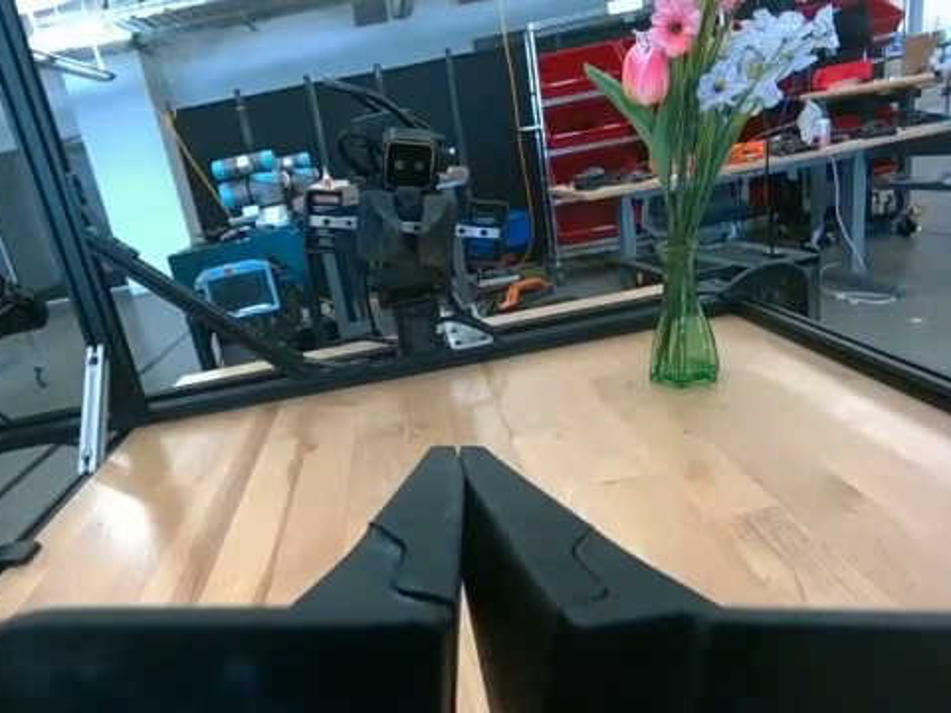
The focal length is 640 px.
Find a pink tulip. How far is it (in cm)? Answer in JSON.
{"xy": [646, 76], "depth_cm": 47.0}
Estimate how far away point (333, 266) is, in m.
2.85
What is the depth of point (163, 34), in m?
4.81
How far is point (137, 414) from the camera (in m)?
0.76
